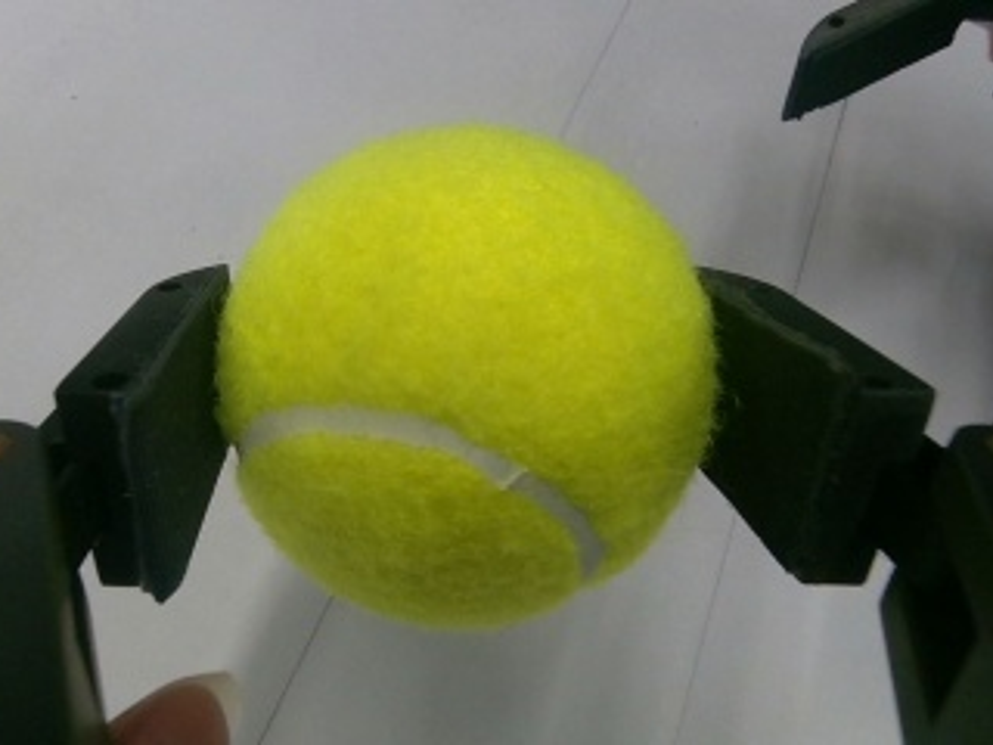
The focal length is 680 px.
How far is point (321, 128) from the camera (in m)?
0.22
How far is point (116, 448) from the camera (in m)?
0.07
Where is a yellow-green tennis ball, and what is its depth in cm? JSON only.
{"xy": [463, 364], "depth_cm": 5.9}
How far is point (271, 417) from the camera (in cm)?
6.7
